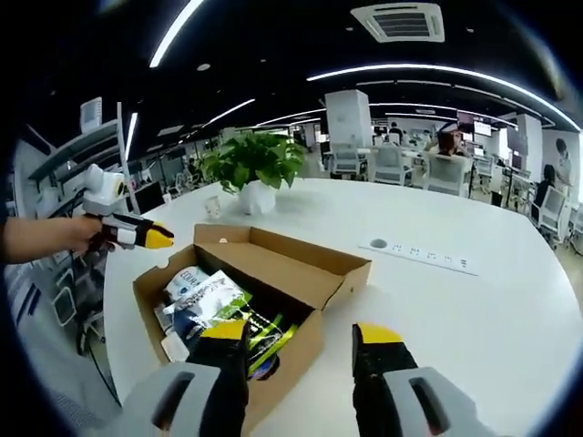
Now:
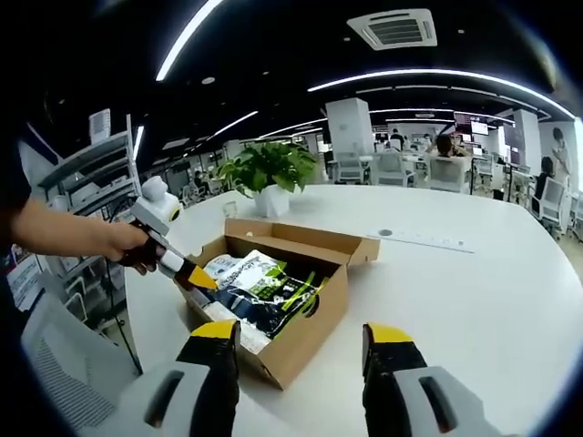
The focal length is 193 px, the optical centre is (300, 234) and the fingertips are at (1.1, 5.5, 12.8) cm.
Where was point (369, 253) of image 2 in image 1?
[355, 284]
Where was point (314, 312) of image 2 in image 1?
[274, 373]
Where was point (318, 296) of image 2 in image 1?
[279, 357]
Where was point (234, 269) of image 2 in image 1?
[197, 290]
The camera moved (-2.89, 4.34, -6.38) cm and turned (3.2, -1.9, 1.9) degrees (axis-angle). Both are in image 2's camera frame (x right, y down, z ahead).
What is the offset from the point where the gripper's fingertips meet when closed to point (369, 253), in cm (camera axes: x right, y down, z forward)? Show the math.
Same point in image 1: (355, 284)
Lens distortion: small
Corrected for the turn = (355, 284) rotated by (-3.2, 1.9, -1.9) degrees = (365, 294)
Shift in y = 294 − 253 = 41 px
Pixels from centre = 294 − 234 = 60 px
Depth = (focal length × move down − pixels from centre × move ahead) ÷ shift = (193 × 4.34 − 60 × (-6.38)) ÷ 41 = (837.62 − (-382.8)) ÷ 41 = 1220.42 ÷ 41 = 29.8 cm
Right of the camera ≈ 11.2 cm
Down from the camera ≈ 3.1 cm
From the fingertips = (right, down, depth) − fingertips = (11.2, 3.1, 29.8) − (1.1, 5.5, 12.8) = (10.1, -2.4, 17.0) cm
Between the fingers? no
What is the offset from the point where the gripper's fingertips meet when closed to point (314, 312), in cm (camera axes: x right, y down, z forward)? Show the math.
Same point in image 1: (274, 373)
Lens distortion: too large to triangulate
Depth ≈ 19.0 cm
Right of the camera ≈ 1.5 cm
Down from the camera ≈ 8.2 cm
From the fingertips = (right, down, depth) − fingertips = (1.5, 8.2, 19.0) − (1.1, 5.5, 12.8) = (0.4, 2.7, 6.2) cm
Between the fingers? no
